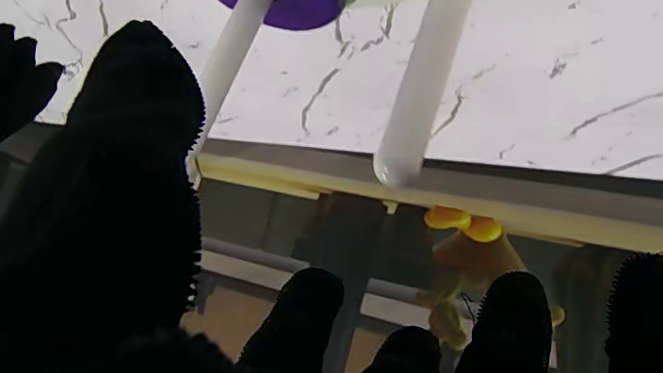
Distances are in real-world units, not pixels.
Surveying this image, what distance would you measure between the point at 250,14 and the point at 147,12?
0.700ft

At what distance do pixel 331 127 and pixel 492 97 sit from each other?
0.523 feet

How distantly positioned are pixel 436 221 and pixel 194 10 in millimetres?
418

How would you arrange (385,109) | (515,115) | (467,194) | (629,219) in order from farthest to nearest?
1. (467,194)
2. (629,219)
3. (385,109)
4. (515,115)

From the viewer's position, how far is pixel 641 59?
8.69 inches

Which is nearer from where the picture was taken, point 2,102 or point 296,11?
point 296,11

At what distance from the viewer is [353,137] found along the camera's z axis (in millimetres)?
426

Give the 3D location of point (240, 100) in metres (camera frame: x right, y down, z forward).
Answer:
(-0.077, -0.074, 0.440)

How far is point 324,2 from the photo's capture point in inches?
6.46

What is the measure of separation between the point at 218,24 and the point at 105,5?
89 mm

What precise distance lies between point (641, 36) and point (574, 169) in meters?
0.144

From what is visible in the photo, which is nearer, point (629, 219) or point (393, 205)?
point (629, 219)

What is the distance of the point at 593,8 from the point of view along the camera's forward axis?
203 mm

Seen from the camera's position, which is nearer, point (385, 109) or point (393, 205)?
point (385, 109)

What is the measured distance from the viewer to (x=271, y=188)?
78.3cm

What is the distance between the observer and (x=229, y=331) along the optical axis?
0.727 meters

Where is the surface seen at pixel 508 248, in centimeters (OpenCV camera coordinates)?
(20.4, 7.1, 59.3)

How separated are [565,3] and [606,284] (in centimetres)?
41.7

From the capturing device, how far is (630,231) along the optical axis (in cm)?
53.7

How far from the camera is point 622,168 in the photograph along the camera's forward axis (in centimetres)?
31.6

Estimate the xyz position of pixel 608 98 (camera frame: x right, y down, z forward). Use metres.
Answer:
(0.142, -0.045, 0.255)

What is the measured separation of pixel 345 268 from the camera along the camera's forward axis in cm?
68.5

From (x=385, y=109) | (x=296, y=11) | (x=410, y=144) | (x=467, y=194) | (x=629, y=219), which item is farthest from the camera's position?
(x=467, y=194)
